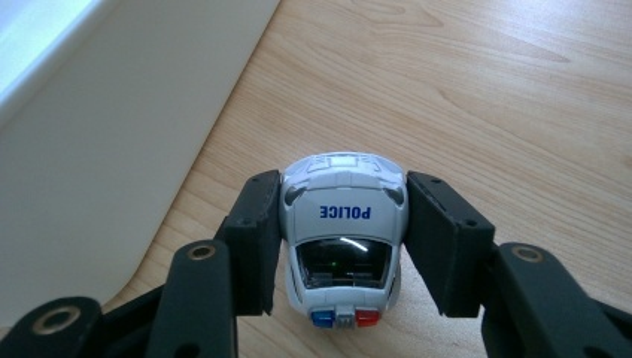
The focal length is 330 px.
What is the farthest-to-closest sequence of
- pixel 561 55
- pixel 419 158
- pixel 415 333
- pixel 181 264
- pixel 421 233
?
pixel 561 55, pixel 419 158, pixel 415 333, pixel 421 233, pixel 181 264

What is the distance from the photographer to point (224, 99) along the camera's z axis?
176 millimetres

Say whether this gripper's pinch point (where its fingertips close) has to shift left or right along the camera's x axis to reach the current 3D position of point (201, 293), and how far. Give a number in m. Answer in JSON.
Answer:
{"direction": "left", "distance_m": 0.029}

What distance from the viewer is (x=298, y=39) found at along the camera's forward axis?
0.201 meters

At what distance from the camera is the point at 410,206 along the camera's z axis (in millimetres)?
95

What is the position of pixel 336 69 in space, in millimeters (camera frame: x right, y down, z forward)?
(12, -64, 189)

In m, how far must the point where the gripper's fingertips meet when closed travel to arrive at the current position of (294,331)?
0.062

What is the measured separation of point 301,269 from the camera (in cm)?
9.2

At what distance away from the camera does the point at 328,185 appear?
90mm

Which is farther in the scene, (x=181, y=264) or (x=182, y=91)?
(x=182, y=91)

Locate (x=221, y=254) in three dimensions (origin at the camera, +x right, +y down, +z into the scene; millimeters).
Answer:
(-20, 16, 68)

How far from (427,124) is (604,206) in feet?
0.281

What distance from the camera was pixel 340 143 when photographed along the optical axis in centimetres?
16.7

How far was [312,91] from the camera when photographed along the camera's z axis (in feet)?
0.601

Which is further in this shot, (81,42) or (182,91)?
(182,91)

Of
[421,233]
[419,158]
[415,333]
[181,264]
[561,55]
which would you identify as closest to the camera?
[181,264]

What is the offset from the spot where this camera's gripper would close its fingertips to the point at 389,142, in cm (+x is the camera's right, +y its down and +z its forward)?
(2.9, -2.5, 5.3)

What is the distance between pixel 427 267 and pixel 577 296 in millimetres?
34

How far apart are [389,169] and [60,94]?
91 millimetres

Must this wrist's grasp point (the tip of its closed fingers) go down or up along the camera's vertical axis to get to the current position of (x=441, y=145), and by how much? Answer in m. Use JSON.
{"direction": "up", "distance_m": 0.023}

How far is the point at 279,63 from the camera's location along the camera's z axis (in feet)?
0.636

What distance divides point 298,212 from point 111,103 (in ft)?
0.226

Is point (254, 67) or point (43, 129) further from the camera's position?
point (254, 67)

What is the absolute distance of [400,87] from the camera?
180mm

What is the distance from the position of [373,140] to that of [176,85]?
9.5 centimetres

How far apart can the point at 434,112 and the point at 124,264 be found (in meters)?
0.164

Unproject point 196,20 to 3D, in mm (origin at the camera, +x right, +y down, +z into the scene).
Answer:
(-47, -63, 128)
